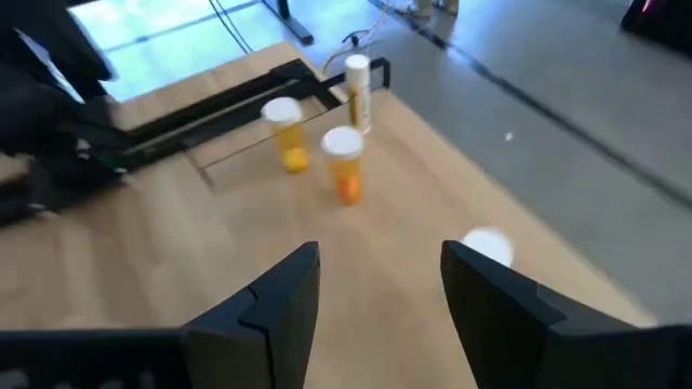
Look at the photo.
the spot at (x=359, y=257) camera distance: 9.8 in
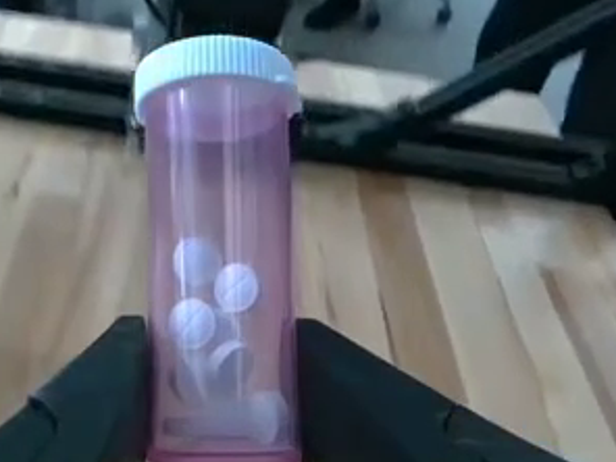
the spot at (x=450, y=454) camera distance: 2.7 in
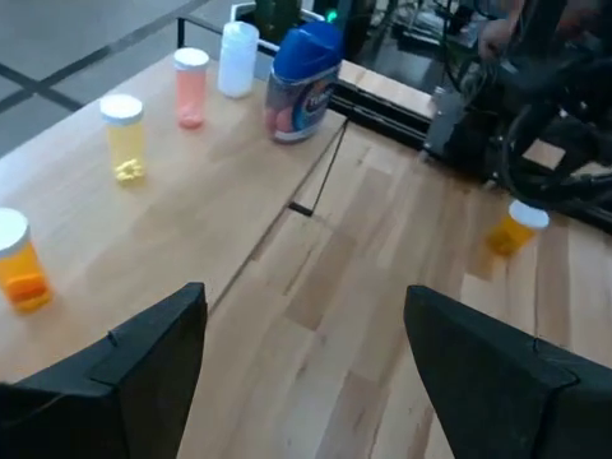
the spot at (x=412, y=372) camera distance: 16.5 in
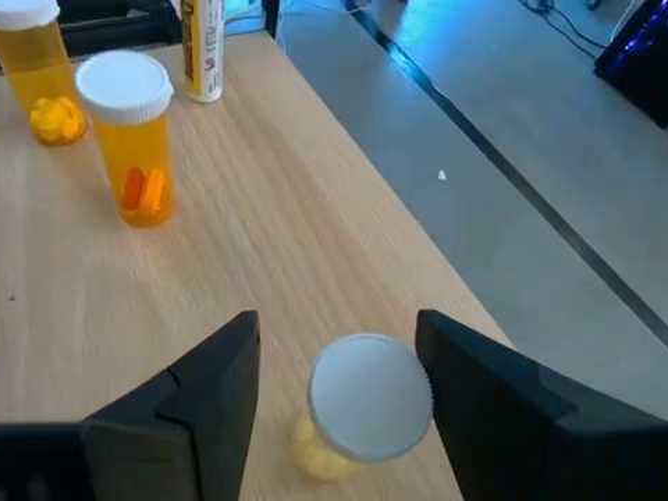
the spot at (x=92, y=258) camera distance: 6.3 in
